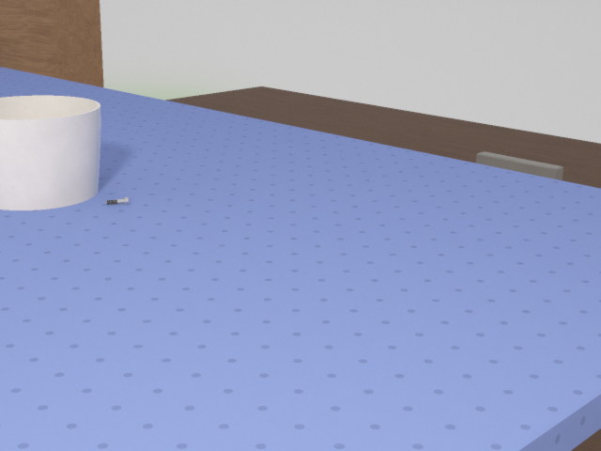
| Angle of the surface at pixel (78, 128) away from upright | 2 degrees |
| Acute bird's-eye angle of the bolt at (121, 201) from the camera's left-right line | 19 degrees |
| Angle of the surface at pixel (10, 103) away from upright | 2 degrees |
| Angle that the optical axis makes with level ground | 17 degrees |
